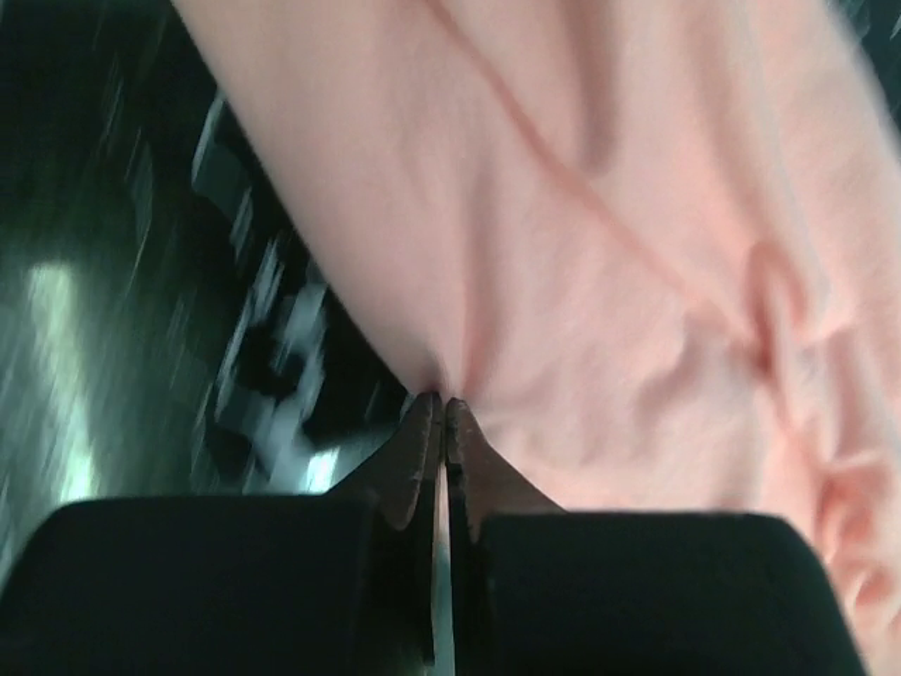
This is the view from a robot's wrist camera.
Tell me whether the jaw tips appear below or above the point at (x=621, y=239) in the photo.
below
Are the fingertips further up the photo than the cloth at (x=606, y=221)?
no
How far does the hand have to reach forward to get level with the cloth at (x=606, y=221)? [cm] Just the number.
4.5
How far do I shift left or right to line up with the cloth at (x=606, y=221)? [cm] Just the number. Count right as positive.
4.5
